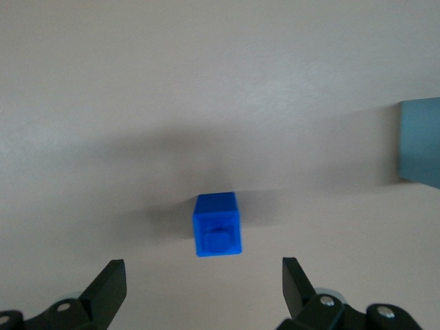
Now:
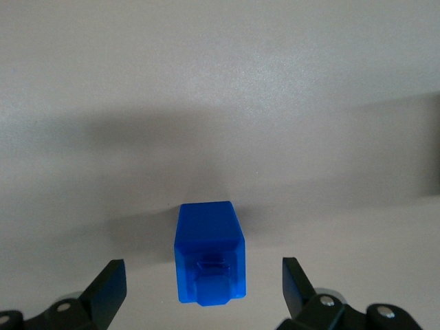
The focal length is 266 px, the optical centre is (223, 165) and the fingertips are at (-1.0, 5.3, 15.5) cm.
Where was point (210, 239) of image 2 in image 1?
[216, 212]
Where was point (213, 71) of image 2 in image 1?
[217, 100]
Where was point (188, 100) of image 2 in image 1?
[200, 121]
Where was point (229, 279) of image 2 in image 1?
[229, 237]
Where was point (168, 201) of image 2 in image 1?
[188, 193]
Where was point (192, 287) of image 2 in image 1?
[204, 244]
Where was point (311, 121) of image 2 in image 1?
[290, 131]
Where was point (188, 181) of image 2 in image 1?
[202, 178]
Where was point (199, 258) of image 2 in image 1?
[208, 224]
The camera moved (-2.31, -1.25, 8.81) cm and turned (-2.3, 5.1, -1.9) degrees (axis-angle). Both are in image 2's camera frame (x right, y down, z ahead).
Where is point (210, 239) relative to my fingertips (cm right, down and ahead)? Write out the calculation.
Same point in image 1: (216, 212)
Lens distortion: small
Without the rotation = (216, 212) rotated by (2.3, -5.1, 1.9) degrees = (191, 201)
Disparity in y = 201 - 239 = -38 px
Pixels from centre = 201 - 165 = 36 px
Depth = (focal length * move down - pixels from centre * move ahead) / disparity = (266 * (-1.25) - 36 * 8.81) / (-38) = (-332.5 - 317.16) / (-38) = -649.66 / (-38) = 17.1 cm
Right of the camera = (x - centre x) * depth / focal length = (210 - 223) * 17.1 / 266 = -0.8 cm
Down from the camera = (y - centre y) * depth / focal length = (239 - 165) * 17.1 / 266 = 4.8 cm
Offset = (right, down, depth) - fingertips = (-0.8, 4.8, 17.1) - (-1.0, 5.3, 15.5) = (0.2, -0.5, 1.6) cm
Between the fingers? no
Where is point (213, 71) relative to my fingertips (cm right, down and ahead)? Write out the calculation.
Same point in image 1: (217, 100)
Lens distortion: small
Without the rotation = (217, 100) rotated by (2.3, -5.1, 1.9) degrees = (195, 88)
Disparity in x = 195 - 213 = -18 px
Pixels from centre = 195 - 223 = -28 px
Depth = (focal length * move right - pixels from centre * move ahead) / disparity = (266 * (-2.31) - (-28) * 8.81) / (-18) = (-614.46 - (-246.68)) / (-18) = -367.78 / (-18) = 20.4 cm
Right of the camera = (x - centre x) * depth / focal length = (213 - 223) * 20.4 / 266 = -0.8 cm
Down from the camera = (y - centre y) * depth / focal length = (71 - 165) * 20.4 / 266 = -7.2 cm
Offset = (right, down, depth) - fingertips = (-0.8, -7.2, 20.4) - (-1.0, 5.3, 15.5) = (0.2, -12.5, 4.9) cm
Between the fingers? no
